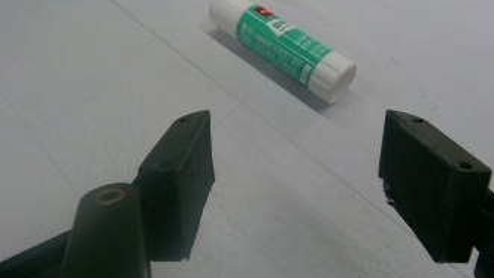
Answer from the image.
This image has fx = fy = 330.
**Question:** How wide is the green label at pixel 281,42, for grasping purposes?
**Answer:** 0.022 m wide.

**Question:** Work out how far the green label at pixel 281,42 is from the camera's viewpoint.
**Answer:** That's 0.179 m.

